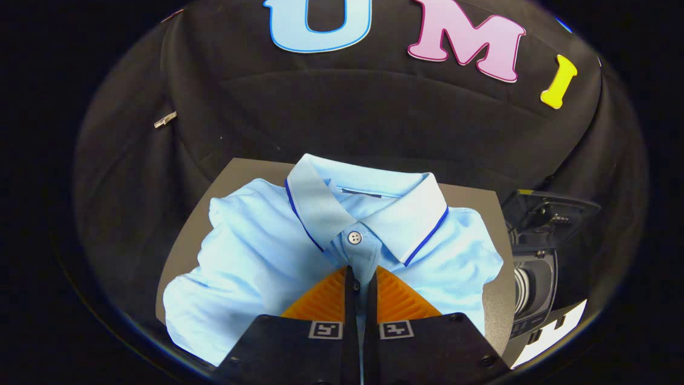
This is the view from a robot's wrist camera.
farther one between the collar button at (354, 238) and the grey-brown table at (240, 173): The grey-brown table.
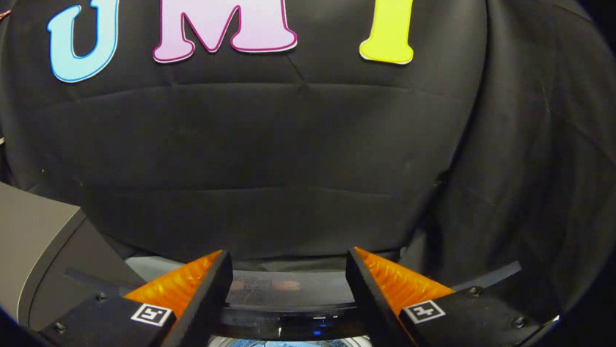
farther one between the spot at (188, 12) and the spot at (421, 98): The spot at (421, 98).
